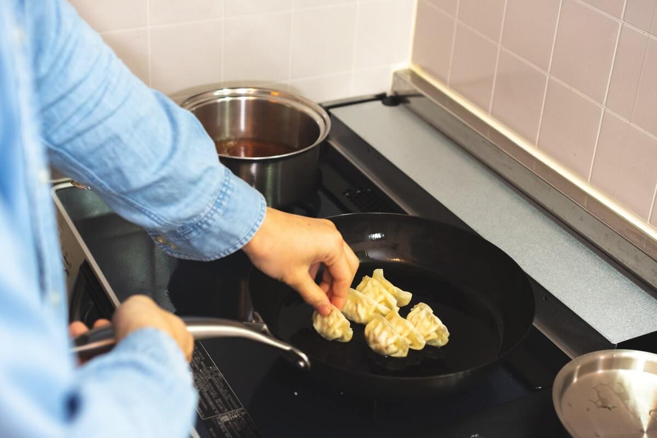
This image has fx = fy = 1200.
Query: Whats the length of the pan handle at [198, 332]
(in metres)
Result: About 0.185m
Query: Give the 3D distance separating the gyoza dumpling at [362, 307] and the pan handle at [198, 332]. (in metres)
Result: About 0.285m
